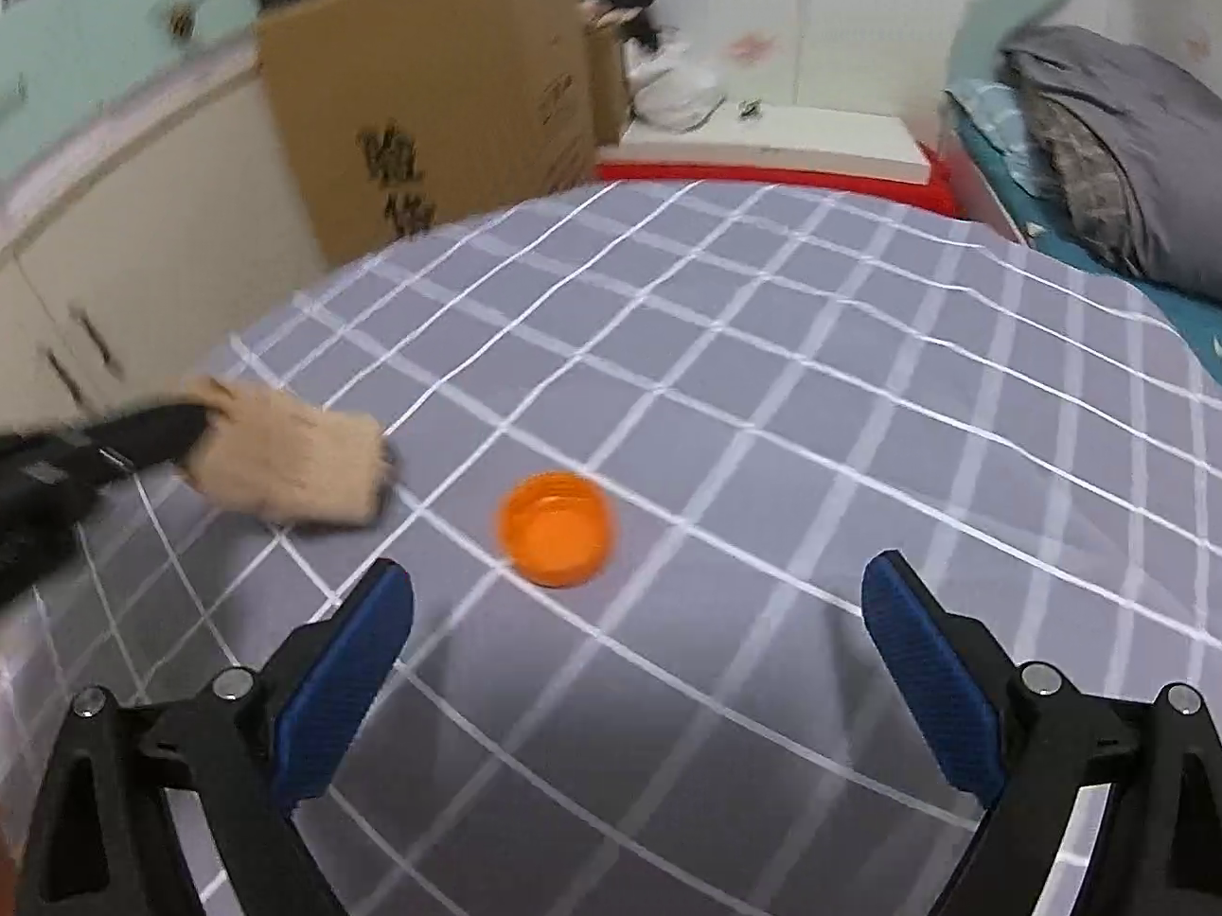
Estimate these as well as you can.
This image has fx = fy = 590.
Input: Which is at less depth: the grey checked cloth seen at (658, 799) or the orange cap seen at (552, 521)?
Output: grey checked cloth
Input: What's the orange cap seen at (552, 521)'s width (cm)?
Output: 3.0
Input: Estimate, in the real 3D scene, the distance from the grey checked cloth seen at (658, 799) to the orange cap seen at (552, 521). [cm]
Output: 7.5
